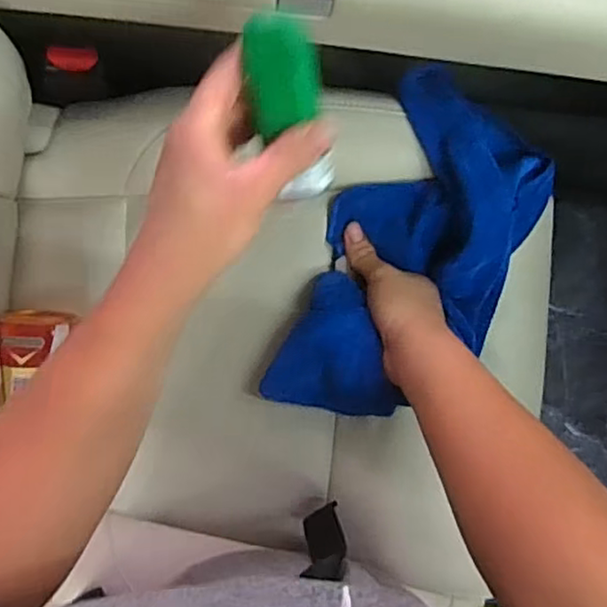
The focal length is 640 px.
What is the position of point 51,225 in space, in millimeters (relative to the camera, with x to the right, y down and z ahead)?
(-229, -71, 587)

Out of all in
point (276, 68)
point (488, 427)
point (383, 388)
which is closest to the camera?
point (276, 68)

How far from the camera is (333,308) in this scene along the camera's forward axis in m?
0.529

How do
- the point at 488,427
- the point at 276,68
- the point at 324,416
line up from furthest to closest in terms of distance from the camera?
the point at 324,416
the point at 488,427
the point at 276,68

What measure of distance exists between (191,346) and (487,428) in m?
0.280

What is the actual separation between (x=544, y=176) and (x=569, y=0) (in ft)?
0.559

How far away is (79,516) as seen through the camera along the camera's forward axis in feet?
1.235

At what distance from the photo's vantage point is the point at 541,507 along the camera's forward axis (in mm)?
349

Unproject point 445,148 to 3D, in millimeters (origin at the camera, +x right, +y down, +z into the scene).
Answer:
(114, -125, 519)

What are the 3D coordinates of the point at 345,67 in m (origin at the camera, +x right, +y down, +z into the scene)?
(0.037, -0.205, 0.560)

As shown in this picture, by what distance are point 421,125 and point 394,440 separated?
0.891ft

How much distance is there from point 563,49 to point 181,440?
0.445 metres

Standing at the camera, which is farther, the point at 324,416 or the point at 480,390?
the point at 324,416

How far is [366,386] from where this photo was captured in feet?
1.738

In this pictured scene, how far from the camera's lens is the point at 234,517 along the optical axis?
23.59 inches

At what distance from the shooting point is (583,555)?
1.063ft

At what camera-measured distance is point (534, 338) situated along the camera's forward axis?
23.26 inches

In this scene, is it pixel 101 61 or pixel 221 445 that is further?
pixel 221 445

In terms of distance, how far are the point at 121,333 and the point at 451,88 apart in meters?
0.335

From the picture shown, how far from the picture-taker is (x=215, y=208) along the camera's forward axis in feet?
1.149

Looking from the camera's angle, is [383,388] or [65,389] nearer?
[65,389]

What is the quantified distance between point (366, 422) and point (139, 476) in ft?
0.729

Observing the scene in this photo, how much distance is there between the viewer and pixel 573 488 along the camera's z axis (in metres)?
0.349
